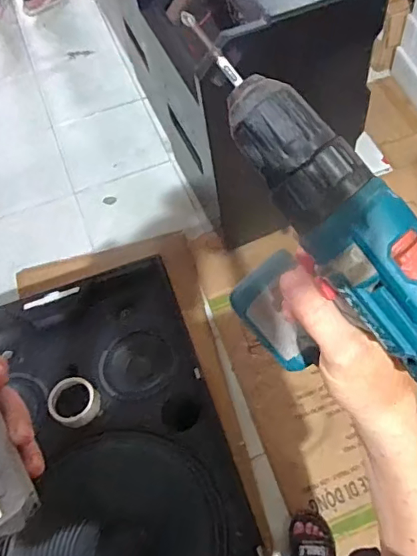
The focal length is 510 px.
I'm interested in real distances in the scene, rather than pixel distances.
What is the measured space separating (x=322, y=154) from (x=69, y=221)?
6.171 feet

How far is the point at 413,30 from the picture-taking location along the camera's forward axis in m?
2.00

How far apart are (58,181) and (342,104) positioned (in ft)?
3.96

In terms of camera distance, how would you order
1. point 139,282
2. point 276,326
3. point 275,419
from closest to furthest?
1. point 276,326
2. point 139,282
3. point 275,419

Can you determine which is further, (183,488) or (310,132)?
(183,488)

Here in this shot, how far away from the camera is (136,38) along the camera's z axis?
1.94m

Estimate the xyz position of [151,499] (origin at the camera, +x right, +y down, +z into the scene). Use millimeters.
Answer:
(-105, 430, 1011)

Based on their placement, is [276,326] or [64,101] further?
[64,101]

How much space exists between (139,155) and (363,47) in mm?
1015

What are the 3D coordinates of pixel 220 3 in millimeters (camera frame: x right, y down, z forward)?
(44, -895, 1653)

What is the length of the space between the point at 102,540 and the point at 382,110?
72.69 inches

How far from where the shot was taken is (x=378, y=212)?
0.22 m

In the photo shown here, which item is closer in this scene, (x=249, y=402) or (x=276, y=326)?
(x=276, y=326)

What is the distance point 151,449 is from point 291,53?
1.01 meters

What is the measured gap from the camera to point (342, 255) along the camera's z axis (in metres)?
0.23

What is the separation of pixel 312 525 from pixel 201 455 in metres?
0.54

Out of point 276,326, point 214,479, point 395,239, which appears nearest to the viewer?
point 395,239

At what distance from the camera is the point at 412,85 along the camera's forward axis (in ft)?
6.79

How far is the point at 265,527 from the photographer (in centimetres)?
143.9

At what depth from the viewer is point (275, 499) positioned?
1431 millimetres

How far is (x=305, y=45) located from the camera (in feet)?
4.22

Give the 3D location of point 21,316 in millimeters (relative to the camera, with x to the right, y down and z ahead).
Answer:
(-412, 86, 1202)

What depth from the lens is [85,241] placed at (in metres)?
1.96
